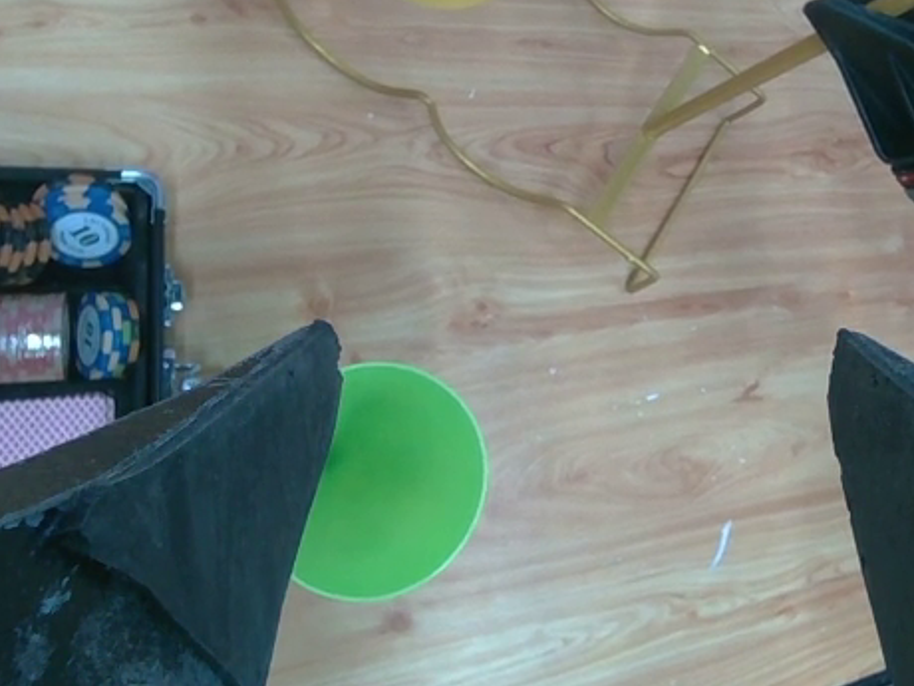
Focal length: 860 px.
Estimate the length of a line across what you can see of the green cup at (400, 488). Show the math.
Real span ≈ 8.1 cm
Endpoints: (372, 599), (429, 376)
Apparent span = √((429 − 372)² + (599 − 376)²) = 230 px
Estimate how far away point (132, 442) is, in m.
0.092
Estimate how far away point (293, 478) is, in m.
0.126
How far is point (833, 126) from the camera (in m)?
0.646
